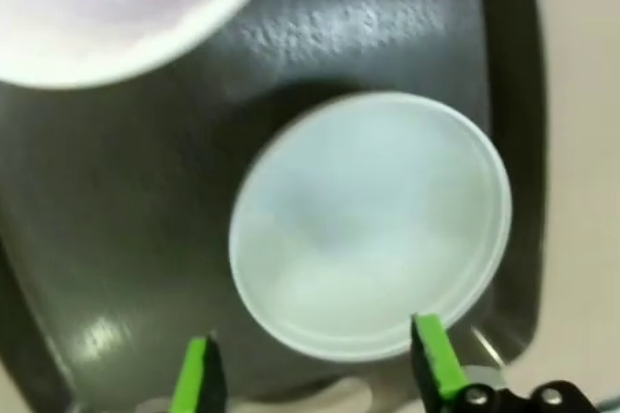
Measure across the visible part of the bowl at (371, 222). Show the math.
True span: about 11.1 cm
Edge pixels: (240, 297), (498, 153)
Apparent span = sqrt((498 - 240)^2 + (297 - 153)^2) = 295 px
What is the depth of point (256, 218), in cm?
19.4
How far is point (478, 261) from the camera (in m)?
0.20
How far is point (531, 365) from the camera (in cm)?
29.7
